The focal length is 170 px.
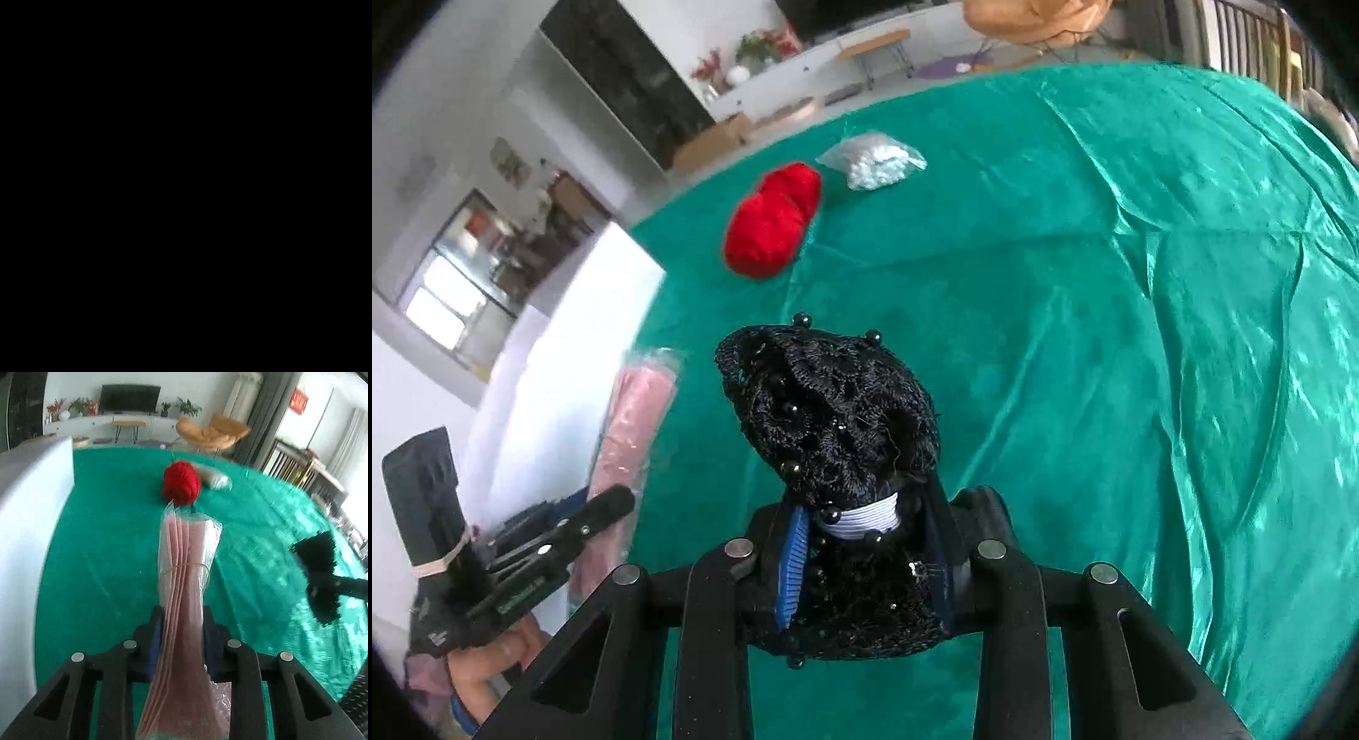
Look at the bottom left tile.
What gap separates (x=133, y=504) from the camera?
260 millimetres

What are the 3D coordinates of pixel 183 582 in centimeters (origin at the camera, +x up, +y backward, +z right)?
(-1.8, -11.4, -0.1)

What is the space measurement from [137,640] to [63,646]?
10.1 centimetres

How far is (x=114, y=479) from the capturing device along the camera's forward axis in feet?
0.983

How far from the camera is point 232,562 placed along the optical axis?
23.4cm

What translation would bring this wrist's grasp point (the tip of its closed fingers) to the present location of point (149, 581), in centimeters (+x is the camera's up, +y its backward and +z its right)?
(1.5, -5.5, -3.3)

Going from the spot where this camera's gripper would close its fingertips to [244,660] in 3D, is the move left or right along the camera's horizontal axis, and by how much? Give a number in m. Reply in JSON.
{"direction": "right", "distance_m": 0.030}

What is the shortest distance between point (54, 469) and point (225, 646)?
0.256 m

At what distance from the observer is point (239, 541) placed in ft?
0.875

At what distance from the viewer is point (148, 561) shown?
199 millimetres

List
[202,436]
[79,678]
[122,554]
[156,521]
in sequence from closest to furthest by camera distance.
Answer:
[79,678], [122,554], [156,521], [202,436]

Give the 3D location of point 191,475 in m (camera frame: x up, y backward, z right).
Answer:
(0.132, -0.263, 0.013)

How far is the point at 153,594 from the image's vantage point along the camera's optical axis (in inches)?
6.89

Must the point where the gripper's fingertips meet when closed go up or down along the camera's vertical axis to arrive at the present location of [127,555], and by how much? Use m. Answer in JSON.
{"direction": "up", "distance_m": 0.043}

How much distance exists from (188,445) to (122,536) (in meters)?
2.467

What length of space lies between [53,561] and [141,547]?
0.368 feet

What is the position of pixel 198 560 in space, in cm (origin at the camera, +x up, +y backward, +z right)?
(-0.3, -12.6, 1.0)

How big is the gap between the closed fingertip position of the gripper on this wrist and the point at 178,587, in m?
0.027

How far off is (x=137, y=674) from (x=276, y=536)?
1.104 ft

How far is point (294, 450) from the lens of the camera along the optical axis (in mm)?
1536

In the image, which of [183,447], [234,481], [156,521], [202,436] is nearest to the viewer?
[156,521]

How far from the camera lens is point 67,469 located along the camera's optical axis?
0.207m

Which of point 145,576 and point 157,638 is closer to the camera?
point 157,638

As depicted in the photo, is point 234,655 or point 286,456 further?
point 286,456

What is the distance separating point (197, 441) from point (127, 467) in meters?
1.551

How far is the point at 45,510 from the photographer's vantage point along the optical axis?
151mm

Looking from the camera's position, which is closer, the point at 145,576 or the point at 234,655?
the point at 234,655
